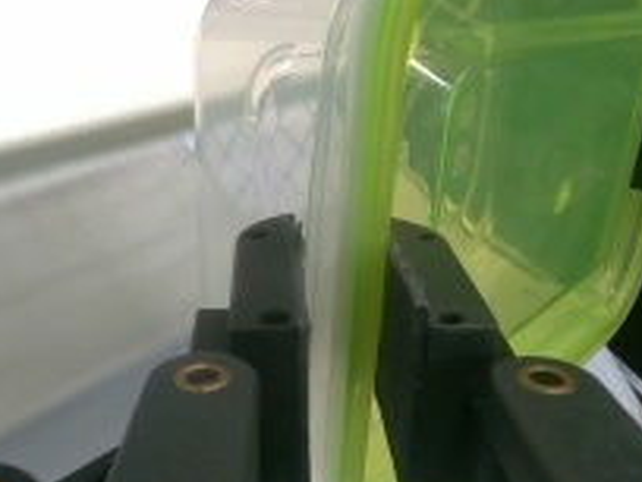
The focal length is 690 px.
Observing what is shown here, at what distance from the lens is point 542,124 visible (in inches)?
7.55

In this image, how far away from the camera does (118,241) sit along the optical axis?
0.430 meters

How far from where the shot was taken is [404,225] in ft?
0.373

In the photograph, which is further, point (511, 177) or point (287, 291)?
point (511, 177)

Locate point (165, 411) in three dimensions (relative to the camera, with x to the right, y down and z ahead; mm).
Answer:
(-16, 17, 67)

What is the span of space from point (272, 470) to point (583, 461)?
0.119ft

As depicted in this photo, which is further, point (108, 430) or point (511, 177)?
point (108, 430)

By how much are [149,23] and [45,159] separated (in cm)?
21.5

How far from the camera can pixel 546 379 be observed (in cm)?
7.7

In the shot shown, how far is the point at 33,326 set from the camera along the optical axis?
36.4 centimetres

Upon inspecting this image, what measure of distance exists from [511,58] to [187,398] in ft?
0.458

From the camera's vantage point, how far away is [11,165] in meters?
0.433

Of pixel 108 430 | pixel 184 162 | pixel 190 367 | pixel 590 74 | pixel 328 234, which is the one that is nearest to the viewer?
pixel 190 367

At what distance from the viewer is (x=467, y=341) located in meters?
0.081

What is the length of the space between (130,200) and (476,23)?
33.4 centimetres

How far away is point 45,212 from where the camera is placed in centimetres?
41.9

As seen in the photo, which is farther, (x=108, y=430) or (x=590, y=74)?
(x=108, y=430)

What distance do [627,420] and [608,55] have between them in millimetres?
145

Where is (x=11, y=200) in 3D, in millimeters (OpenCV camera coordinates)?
(-191, -25, 415)

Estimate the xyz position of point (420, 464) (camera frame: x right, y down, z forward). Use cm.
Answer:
(1.2, 2.8, 8.5)

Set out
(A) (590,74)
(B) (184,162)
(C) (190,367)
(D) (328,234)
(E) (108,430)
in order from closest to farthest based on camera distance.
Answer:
(C) (190,367) < (D) (328,234) < (A) (590,74) < (E) (108,430) < (B) (184,162)

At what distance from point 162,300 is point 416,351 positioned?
349 mm

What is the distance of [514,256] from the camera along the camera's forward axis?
20.5 cm
